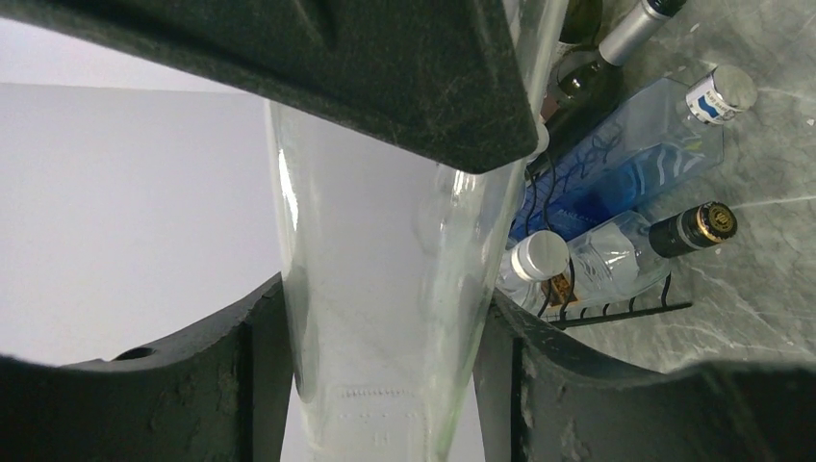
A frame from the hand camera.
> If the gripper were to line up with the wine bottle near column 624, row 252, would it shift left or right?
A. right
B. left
A
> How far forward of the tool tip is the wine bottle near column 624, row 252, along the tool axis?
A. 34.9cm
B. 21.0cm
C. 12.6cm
C
